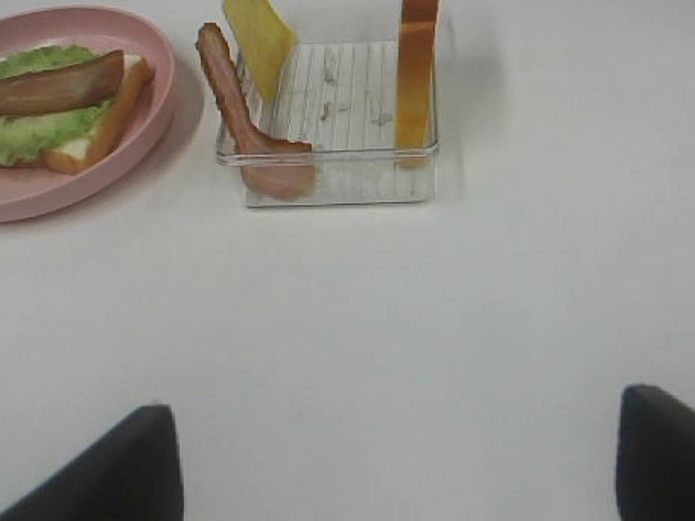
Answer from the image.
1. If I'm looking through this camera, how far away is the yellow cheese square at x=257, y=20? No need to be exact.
0.54 m
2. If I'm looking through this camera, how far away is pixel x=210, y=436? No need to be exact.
0.39 m
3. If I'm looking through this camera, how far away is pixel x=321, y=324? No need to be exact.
0.42 m
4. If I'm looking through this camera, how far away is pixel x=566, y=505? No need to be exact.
0.34 m
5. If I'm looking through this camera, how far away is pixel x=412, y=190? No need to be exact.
0.47 m
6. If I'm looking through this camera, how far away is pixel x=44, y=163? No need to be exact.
0.51 m
